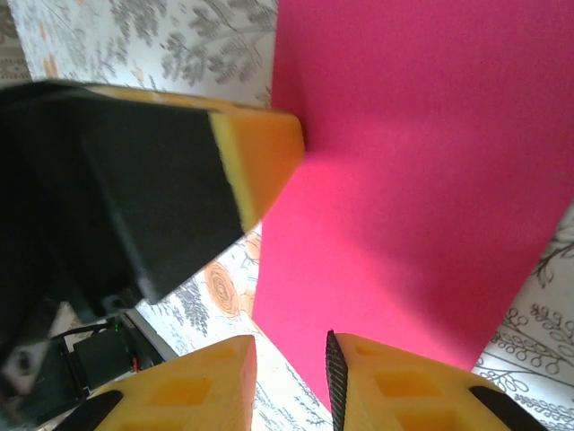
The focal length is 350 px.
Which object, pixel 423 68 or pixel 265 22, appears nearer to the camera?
pixel 423 68

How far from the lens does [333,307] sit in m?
0.137

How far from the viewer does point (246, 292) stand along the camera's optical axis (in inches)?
7.41

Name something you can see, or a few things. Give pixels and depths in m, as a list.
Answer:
- paper (421, 179): 0.094 m

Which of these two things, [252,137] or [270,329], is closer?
[252,137]

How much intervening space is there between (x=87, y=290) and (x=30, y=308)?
1.8cm

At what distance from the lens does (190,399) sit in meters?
0.069

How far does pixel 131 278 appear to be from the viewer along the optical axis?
101 millimetres

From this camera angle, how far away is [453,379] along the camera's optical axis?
0.064 m

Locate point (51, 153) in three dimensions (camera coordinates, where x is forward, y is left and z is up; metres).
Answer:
(0.080, 0.055, 0.014)

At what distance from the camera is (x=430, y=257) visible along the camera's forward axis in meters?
0.098

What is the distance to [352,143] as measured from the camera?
0.354ft

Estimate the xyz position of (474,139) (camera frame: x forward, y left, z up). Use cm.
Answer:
(8.1, -4.3, 1.8)

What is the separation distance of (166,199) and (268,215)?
6.7 cm

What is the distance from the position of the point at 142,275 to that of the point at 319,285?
69mm

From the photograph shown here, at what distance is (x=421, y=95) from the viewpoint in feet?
0.287

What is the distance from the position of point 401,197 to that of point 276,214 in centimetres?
6.1

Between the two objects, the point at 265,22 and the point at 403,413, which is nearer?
the point at 403,413
